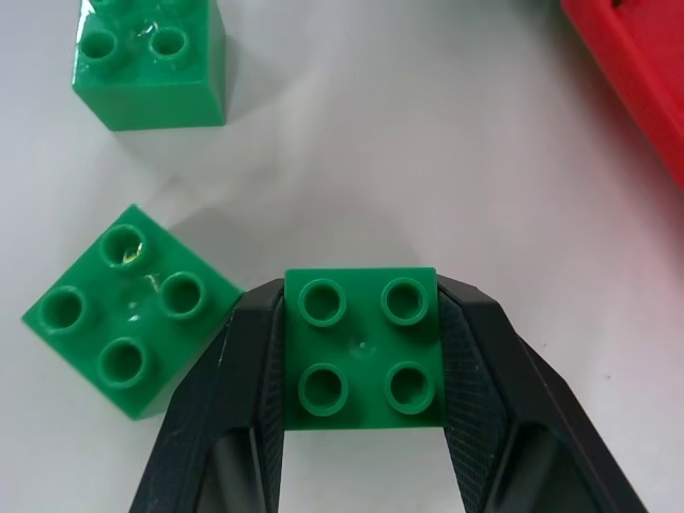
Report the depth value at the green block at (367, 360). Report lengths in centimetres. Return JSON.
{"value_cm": 8.3}

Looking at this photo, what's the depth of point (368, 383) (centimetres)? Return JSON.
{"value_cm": 8.2}

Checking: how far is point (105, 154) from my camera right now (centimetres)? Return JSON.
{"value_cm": 11.8}

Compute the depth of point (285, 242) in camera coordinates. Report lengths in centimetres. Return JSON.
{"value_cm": 11.4}

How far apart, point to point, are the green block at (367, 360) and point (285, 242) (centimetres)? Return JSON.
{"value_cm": 4.4}

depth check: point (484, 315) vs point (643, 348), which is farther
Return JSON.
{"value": "point (643, 348)"}

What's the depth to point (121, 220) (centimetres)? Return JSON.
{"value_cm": 9.1}

